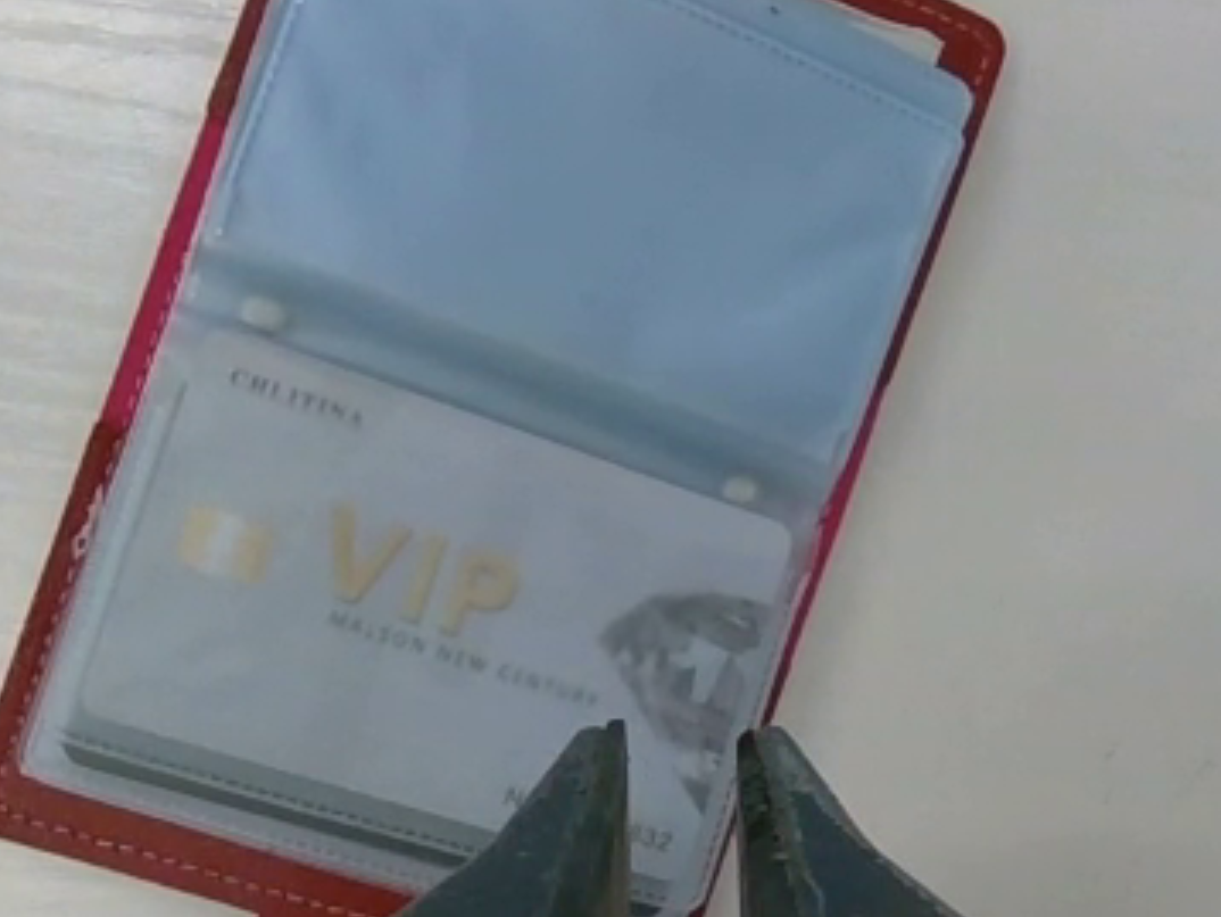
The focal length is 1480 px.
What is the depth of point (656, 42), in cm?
20.5
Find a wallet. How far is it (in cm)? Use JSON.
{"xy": [465, 482], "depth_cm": 20.2}
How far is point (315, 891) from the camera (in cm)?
20.4
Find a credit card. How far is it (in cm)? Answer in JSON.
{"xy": [407, 591], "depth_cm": 20.1}
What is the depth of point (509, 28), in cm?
20.0
